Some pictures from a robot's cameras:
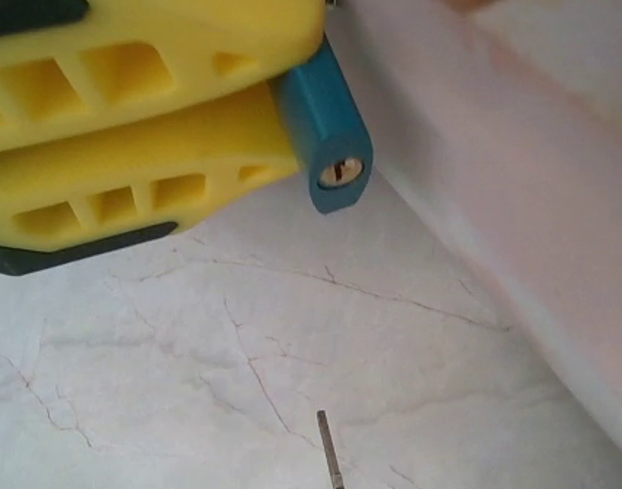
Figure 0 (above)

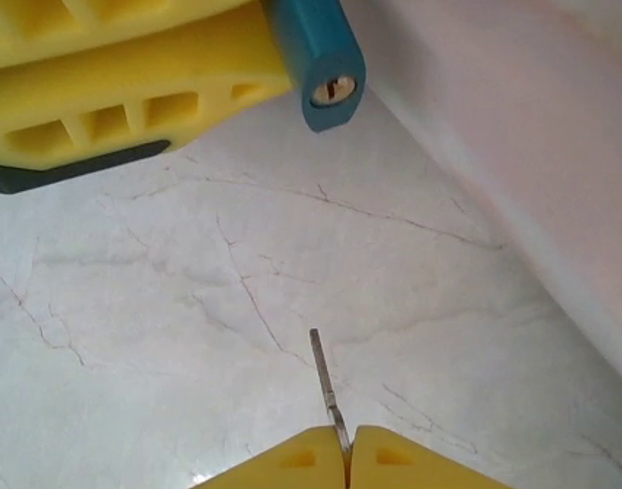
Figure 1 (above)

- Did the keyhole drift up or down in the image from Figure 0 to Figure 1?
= up
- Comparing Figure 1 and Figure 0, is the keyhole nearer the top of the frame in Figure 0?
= no
